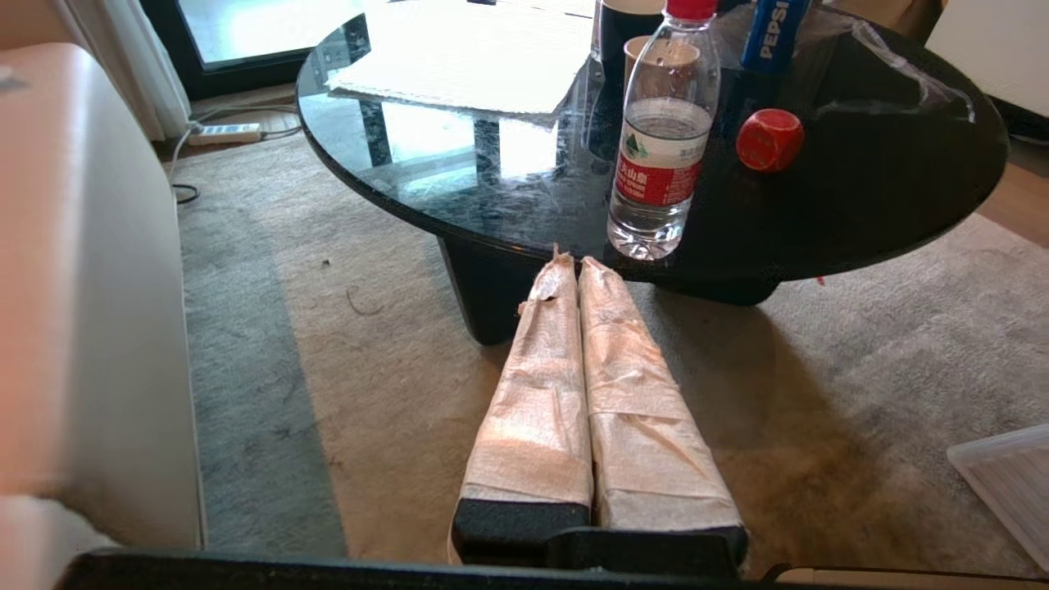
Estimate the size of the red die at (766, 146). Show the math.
Real span ≈ 6.6 cm
Edges: (757, 171), (781, 110)
Span in pixels = √((781 − 757)² + (171 − 110)²) = 66 px
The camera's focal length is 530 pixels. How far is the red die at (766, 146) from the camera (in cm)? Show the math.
Distance = focal length × real span / span in pixels = 530 × 6.6 / 66 = 53.0 cm
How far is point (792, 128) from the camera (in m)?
0.534
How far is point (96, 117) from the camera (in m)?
0.723
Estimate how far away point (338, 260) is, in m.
1.123
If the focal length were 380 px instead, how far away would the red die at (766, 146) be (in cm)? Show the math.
Distance = focal length × real span / span in pixels = 380 × 6.6 / 66 = 38.0 cm
